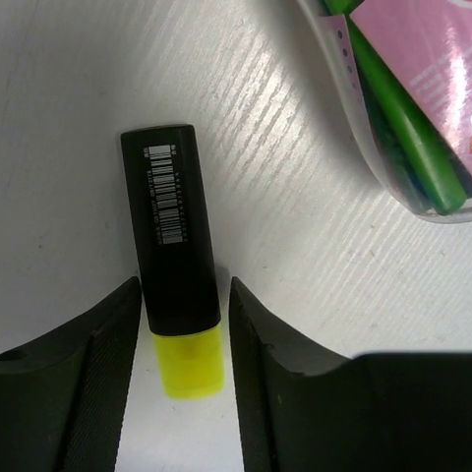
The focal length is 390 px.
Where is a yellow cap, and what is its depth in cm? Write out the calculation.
Location: (190, 359)
Opposite edges: (160, 369), (223, 359)
Size in the image = √((223 − 160)² + (369 − 359)²) = 64 px
Actual size ≈ 2.5 cm
Distance from the camera = focal length × actual size / size in the image = 390 × 2.5 / 64 = 15.2 cm
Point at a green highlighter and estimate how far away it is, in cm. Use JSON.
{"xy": [428, 151], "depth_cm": 9.9}
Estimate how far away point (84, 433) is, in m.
0.076
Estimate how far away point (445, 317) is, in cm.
16.9
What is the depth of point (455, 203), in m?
0.105
